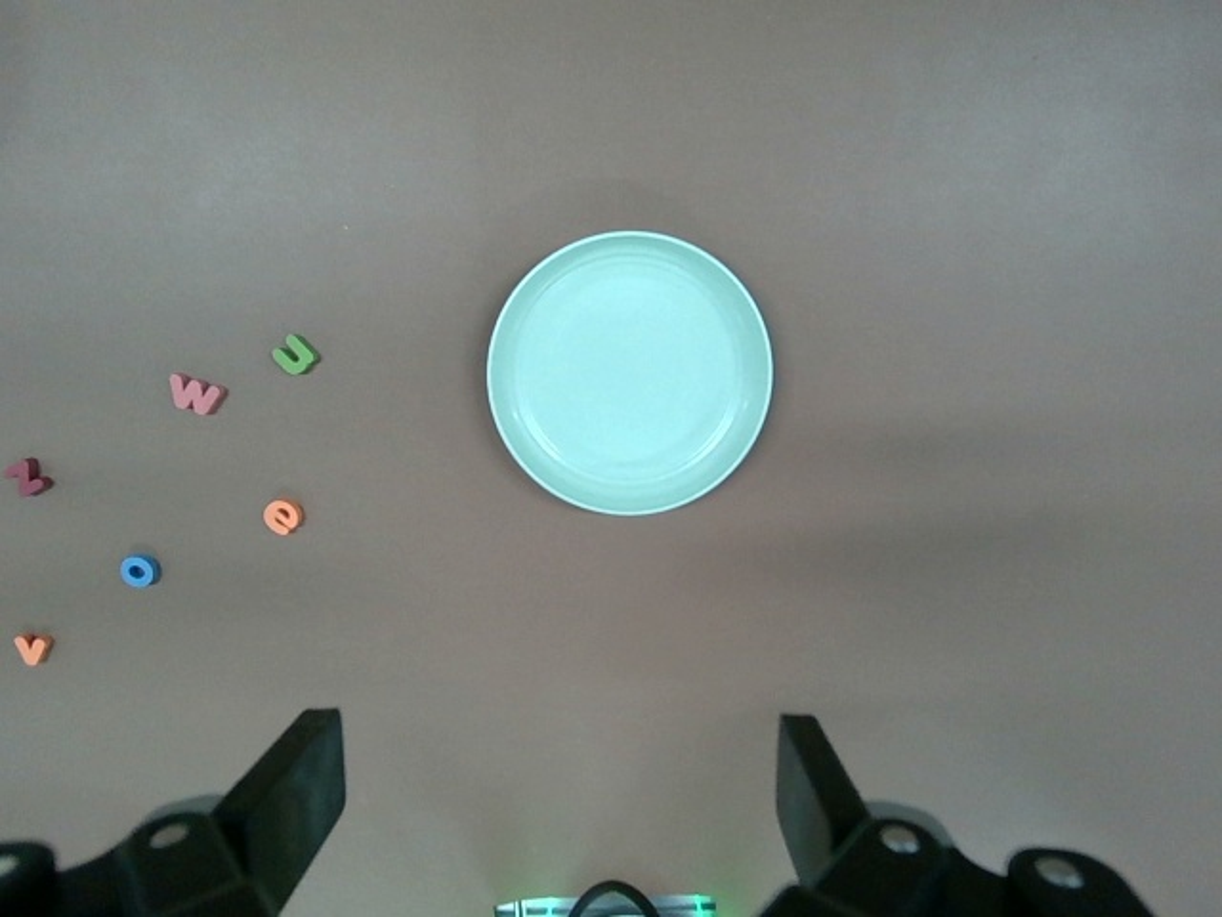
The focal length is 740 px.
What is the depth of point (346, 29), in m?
0.481
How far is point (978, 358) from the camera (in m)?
0.538
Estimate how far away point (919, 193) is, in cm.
51.0
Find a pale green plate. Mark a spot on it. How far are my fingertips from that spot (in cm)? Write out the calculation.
Where the fingertips would meet: pixel (567, 730), depth ≈ 16.4 cm
Pale green plate: pixel (631, 373), depth ≈ 53.4 cm
Forward = object depth − fingertip depth = 53.4 − 16.4 = 37.0 cm
Right of the fingertips ≈ 2.2 cm
Down from the fingertips ≈ -12.3 cm
Total distance = √(forward² + right² + down²) = √(37.0² + 2.2² + (-12.3)²) = 39.1 cm
